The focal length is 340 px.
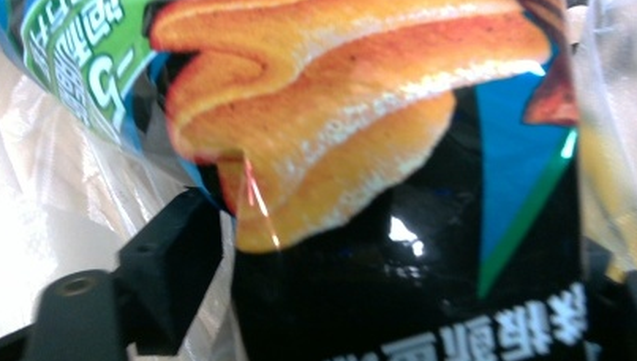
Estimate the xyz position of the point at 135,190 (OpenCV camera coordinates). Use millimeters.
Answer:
(-78, 4, 145)

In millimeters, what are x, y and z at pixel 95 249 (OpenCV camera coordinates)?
(-92, 28, 140)

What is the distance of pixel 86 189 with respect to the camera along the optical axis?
0.468 ft

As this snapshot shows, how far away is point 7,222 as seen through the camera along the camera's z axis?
5.47 inches

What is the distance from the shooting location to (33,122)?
14.4 centimetres

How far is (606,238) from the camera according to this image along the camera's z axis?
14.4 cm

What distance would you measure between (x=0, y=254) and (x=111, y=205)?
0.047m

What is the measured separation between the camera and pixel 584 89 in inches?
5.51

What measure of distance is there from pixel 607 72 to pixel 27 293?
0.798ft

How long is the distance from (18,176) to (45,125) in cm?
2.4

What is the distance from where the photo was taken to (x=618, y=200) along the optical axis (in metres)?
0.140

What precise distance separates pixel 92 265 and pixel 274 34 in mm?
139

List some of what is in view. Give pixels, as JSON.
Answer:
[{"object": "snack bag", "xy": [391, 151]}]

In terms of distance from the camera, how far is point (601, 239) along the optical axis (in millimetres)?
144

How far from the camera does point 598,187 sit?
0.467 ft
